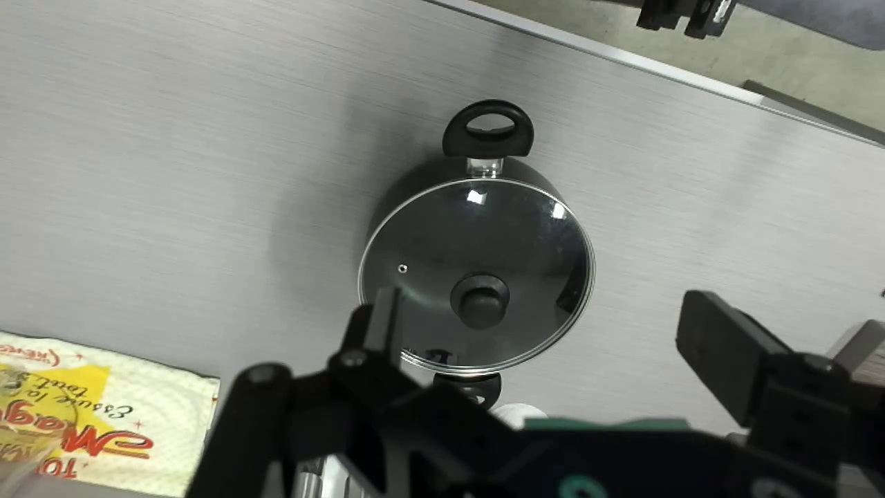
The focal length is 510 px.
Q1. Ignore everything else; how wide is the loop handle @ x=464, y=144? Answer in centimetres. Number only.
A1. 5.5

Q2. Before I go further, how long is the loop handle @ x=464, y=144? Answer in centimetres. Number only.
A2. 8.1

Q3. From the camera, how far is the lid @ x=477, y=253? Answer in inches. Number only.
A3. 20.5

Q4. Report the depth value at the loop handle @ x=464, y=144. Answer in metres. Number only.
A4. 0.469

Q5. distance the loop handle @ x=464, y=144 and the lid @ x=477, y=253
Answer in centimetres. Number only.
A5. 11.4

